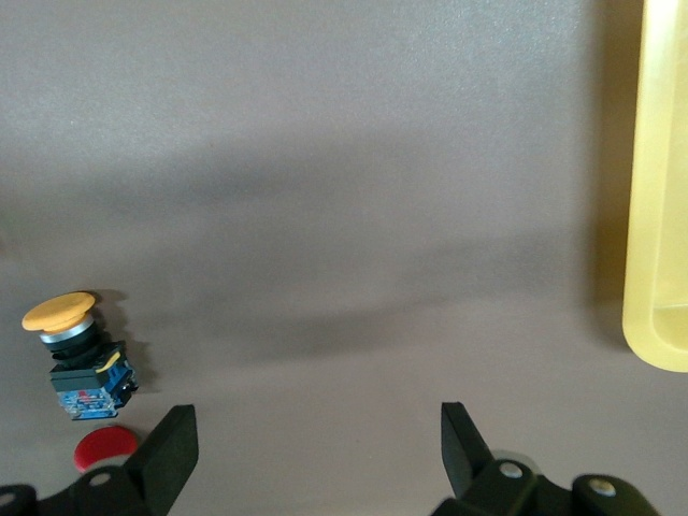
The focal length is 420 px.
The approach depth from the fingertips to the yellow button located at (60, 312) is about 8.5 centimeters.
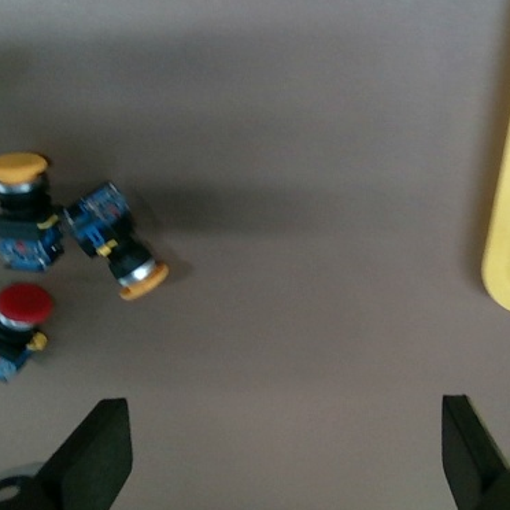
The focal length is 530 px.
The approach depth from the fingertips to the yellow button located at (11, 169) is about 19.4 centimeters.
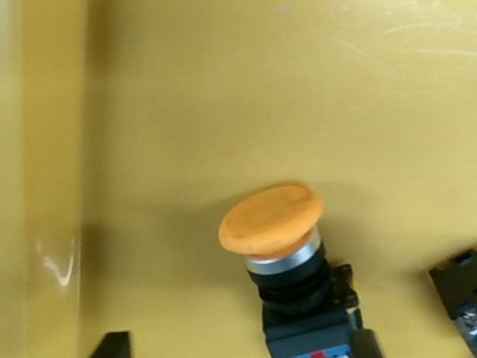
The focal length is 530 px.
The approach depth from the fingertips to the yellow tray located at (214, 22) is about 3.4 centimeters.
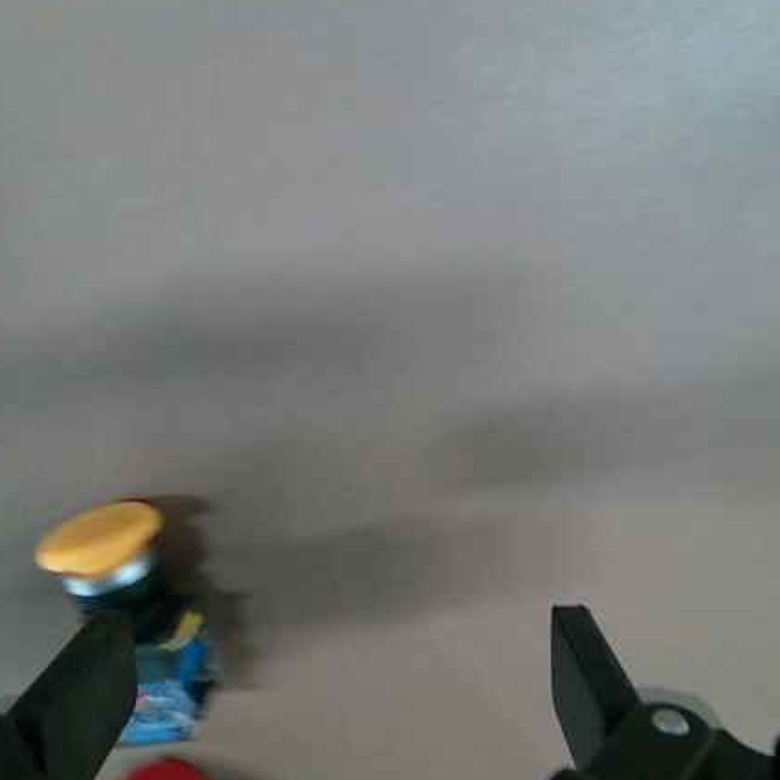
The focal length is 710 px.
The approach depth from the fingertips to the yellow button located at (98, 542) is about 6.6 centimeters.
